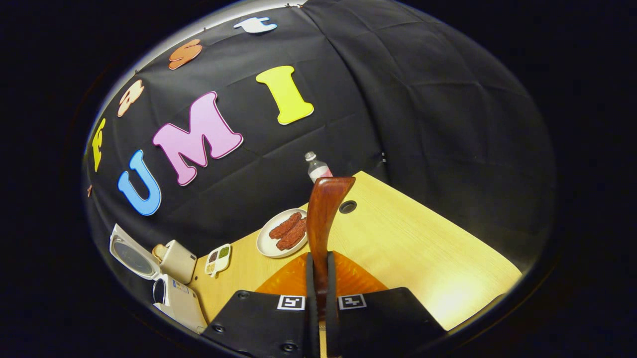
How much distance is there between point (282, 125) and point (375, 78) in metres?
0.471

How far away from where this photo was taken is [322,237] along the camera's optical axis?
0.364 feet

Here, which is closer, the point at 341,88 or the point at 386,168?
the point at 341,88

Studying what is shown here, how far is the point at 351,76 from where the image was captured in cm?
60.4

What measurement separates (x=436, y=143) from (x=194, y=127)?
36.93 inches

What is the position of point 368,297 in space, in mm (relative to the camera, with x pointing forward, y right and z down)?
(61, 26, 70)

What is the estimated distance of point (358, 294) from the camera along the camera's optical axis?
0.067 meters

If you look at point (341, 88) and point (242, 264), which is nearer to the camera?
point (242, 264)

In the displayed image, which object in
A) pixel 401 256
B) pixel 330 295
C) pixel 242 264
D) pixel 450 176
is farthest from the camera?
pixel 450 176

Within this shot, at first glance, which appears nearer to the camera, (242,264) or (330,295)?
(330,295)

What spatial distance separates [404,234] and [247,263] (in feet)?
1.445

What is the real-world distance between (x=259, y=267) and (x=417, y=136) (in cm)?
76.7

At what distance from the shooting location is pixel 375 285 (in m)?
0.079

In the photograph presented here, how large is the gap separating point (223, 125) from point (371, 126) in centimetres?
65.8

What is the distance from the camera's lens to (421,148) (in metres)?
0.554

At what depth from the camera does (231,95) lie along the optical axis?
460mm

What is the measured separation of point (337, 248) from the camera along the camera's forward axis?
0.320m

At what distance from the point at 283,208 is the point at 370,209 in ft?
1.300

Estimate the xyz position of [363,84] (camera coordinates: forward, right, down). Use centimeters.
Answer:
(59.4, 20.5, -52.0)

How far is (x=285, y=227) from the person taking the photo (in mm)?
450

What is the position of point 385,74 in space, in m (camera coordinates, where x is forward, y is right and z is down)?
(0.472, 0.275, -0.508)

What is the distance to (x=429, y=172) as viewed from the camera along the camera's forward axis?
574mm

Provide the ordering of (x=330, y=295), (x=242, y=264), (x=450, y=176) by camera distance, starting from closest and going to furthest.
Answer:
(x=330, y=295), (x=242, y=264), (x=450, y=176)
